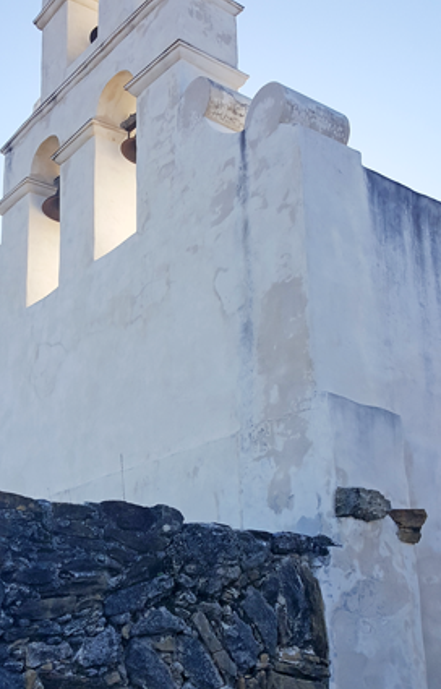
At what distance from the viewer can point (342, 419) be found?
5.40 meters

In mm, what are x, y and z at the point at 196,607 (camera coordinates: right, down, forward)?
(-116, 1303, 4632)

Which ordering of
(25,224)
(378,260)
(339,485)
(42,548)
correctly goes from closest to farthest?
(42,548), (339,485), (378,260), (25,224)

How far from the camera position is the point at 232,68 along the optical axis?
25.6 ft

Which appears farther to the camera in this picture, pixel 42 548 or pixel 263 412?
pixel 263 412

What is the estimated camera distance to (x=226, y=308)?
632 centimetres

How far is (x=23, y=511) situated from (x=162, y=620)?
868 millimetres

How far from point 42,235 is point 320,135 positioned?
4.06 metres

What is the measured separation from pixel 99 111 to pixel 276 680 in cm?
559

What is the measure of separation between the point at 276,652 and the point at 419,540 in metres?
1.33

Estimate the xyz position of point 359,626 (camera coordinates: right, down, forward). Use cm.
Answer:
(74, 151, 505)

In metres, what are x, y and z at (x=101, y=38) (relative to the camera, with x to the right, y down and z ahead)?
(-1.10, -2.81, 8.67)

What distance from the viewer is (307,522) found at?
526 cm

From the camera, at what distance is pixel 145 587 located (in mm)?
4554

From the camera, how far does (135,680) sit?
4.44 metres

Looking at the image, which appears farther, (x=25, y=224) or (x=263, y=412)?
(x=25, y=224)

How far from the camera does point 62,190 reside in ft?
29.1

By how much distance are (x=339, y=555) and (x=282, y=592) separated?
41cm

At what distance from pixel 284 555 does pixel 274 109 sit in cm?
291

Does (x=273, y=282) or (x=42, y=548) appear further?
(x=273, y=282)

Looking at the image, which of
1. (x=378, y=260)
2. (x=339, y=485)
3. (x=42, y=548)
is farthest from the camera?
(x=378, y=260)

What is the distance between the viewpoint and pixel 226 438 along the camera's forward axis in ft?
19.8

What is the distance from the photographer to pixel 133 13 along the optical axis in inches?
323
